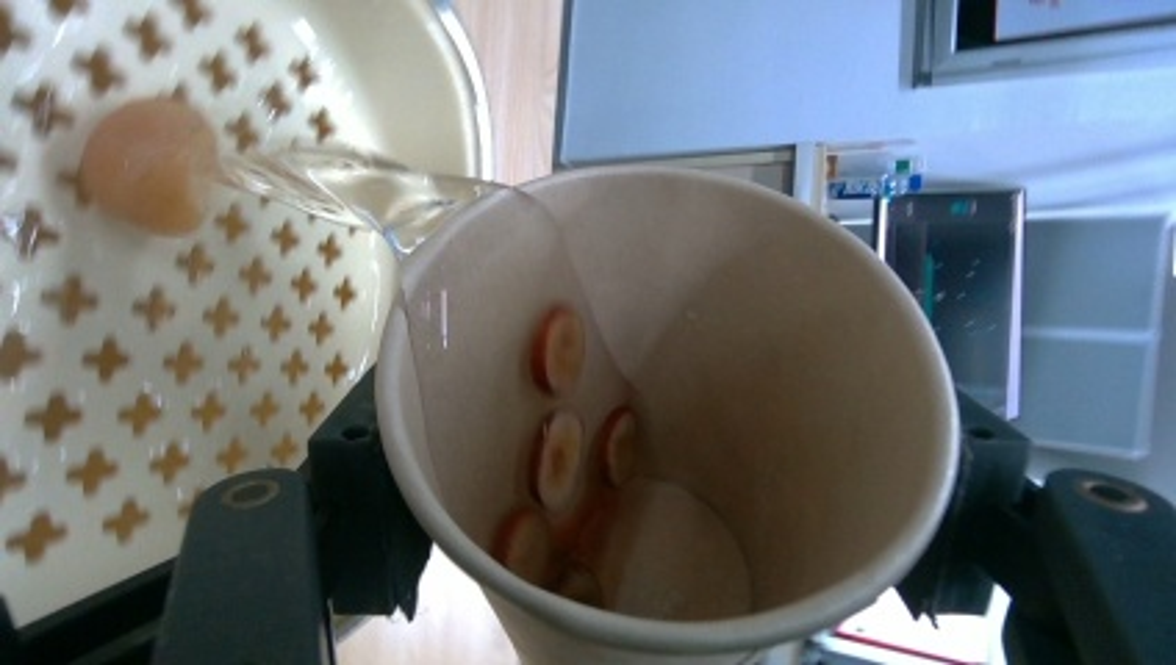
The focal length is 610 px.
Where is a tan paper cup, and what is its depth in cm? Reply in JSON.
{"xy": [766, 339], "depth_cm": 10.6}
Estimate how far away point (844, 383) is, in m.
0.09
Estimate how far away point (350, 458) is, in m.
0.07
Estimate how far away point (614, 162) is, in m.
1.59
